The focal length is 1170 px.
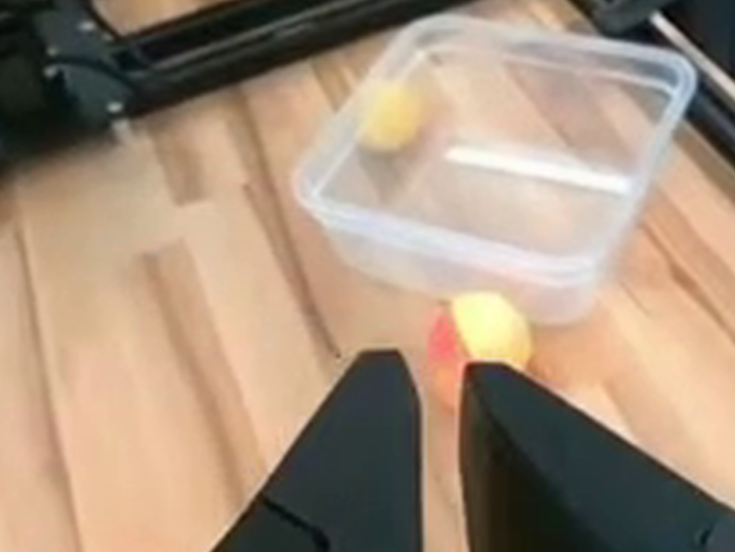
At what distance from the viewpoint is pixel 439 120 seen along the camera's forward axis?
2.352 ft

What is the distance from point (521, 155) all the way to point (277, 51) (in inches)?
7.78

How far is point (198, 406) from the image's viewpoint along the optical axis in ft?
1.930

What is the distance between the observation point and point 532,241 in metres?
0.634

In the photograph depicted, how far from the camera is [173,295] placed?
64.6 centimetres

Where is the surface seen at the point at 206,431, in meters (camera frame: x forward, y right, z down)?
(0.577, -0.081, 0.077)

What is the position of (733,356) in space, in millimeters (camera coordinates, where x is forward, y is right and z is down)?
(562, 172, 37)

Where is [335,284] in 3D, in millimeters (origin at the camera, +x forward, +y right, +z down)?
(635, -19, 4)

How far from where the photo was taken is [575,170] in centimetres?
67.0

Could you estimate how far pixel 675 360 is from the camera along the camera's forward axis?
0.567 metres

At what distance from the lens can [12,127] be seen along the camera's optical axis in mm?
739

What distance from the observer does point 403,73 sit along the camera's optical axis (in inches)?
27.11

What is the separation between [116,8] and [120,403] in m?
0.392

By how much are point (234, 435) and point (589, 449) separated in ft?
1.632

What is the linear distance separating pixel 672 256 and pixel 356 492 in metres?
0.559

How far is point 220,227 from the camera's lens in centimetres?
68.1

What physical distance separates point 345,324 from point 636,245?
159 mm
